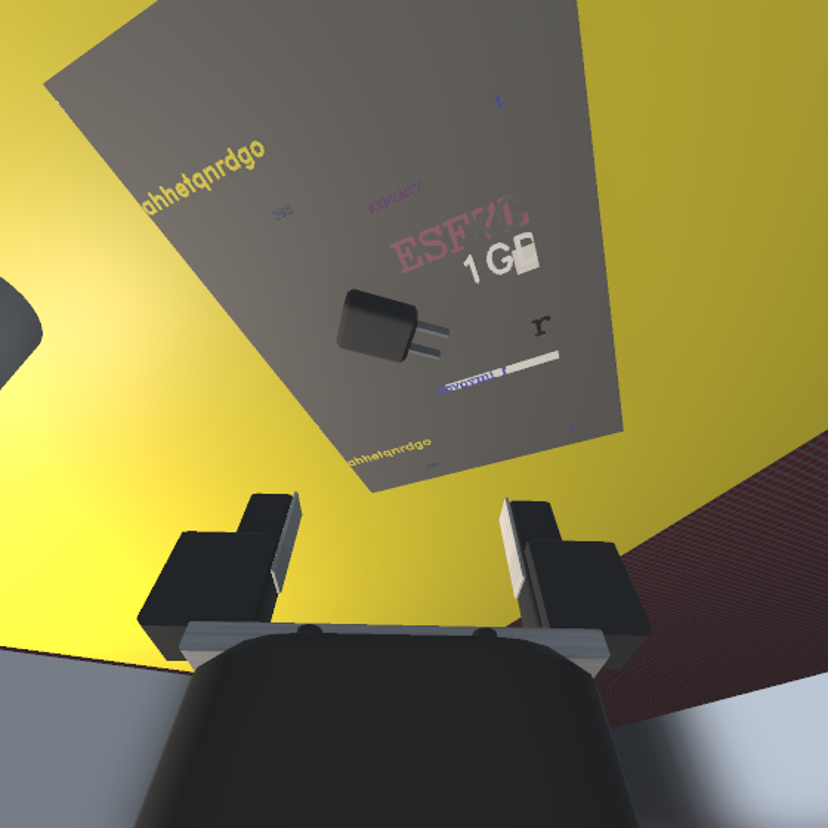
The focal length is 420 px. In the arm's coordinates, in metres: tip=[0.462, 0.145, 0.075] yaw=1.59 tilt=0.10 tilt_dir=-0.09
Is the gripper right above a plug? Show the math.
Plug: pixel (383, 327)
Where the gripper would land: (408, 348)
Offset right in the picture ~ -0.012 m
Offset up in the picture ~ 0.011 m
Picture right, in the arm's axes = (cos(yaw), sin(yaw)) = (cos(1.59), sin(1.59)) = (-0.019, 1.000)
Picture up, in the arm's axes = (-sin(yaw), cos(yaw)) = (-1.000, -0.019)
Move = offset right * picture right + offset up * picture up = -0.012 * (-0.019, 1.000) + 0.011 * (-1.000, -0.019) = (-0.011, -0.012) m
Target = tip + move = (0.462, 0.145) + (-0.011, -0.012) = (0.451, 0.133) m
Length of the move = sqrt((-0.011)**2 + (-0.012)**2) = 0.016 m
Lined up (within 0.02 m)? 0.016 < 0.02, so yes
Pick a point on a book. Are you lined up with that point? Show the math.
Book: pixel (379, 201)
Where the gripper would land: (408, 348)
Offset right in the picture ~ -0.014 m
Offset up in the picture ~ 0.058 m
Picture right, in the arm's axes = (cos(yaw), sin(yaw)) = (cos(1.59), sin(1.59)) = (-0.019, 1.000)
Picture up, in the arm's axes = (-sin(yaw), cos(yaw)) = (-1.000, -0.019)
Move = offset right * picture right + offset up * picture up = -0.014 * (-0.019, 1.000) + 0.058 * (-1.000, -0.019) = (-0.058, -0.015) m
Target = tip + move = (0.462, 0.145) + (-0.058, -0.015) = (0.404, 0.130) m
Length of the move = sqrt((-0.058)**2 + (-0.015)**2) = 0.060 m
Lined up (within 0.02 m)? 0.060 >= 0.02, so no
